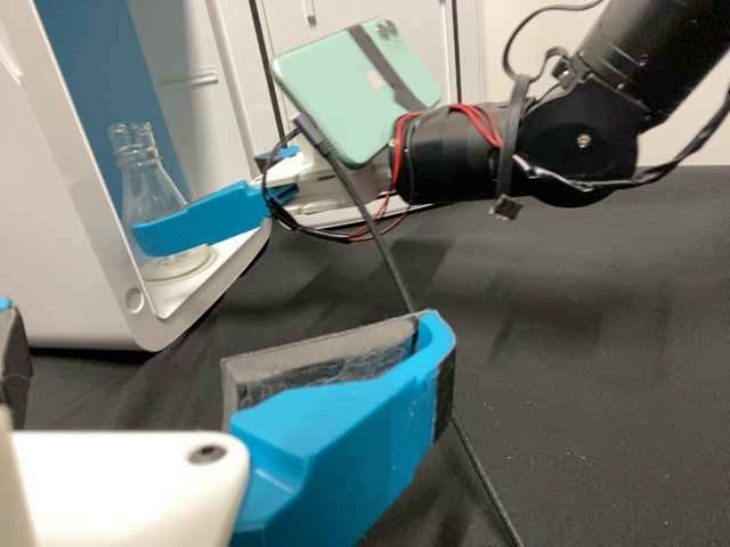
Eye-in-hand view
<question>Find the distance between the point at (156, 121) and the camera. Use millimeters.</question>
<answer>~532 millimetres</answer>
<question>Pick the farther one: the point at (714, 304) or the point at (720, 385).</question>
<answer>the point at (714, 304)</answer>
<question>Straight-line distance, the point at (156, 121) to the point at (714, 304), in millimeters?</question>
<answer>~524 millimetres</answer>
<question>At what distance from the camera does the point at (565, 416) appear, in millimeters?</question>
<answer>~297 millimetres</answer>
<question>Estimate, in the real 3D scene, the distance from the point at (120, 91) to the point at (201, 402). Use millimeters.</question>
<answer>~315 millimetres</answer>
